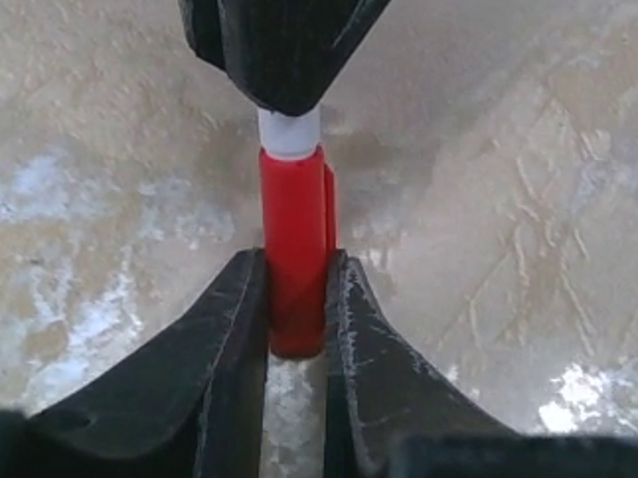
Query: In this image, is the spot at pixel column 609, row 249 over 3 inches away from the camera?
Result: yes
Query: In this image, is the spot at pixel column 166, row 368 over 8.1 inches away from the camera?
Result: no
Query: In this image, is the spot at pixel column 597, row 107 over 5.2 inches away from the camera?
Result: yes
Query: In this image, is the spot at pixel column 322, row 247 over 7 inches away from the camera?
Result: no
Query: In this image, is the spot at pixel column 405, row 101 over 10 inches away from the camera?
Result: no
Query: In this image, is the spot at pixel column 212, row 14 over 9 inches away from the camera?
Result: no
